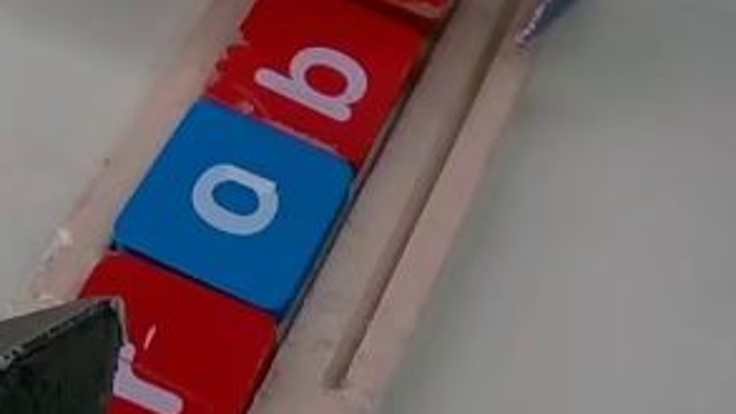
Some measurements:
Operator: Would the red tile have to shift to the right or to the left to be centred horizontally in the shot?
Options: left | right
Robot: right
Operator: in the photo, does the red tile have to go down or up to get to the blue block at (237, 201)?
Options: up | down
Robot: up
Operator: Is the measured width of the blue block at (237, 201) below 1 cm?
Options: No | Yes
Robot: No
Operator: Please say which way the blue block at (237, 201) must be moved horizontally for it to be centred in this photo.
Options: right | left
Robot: right
